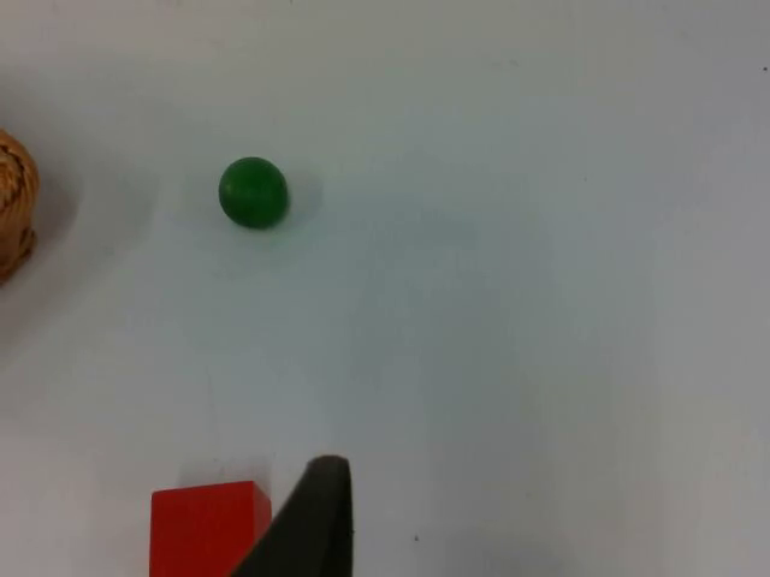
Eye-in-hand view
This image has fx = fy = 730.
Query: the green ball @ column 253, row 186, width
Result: 4.2 cm
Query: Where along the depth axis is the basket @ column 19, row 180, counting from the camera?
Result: 42.3 cm
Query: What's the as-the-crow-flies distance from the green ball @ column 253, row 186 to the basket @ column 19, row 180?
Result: 13.1 cm
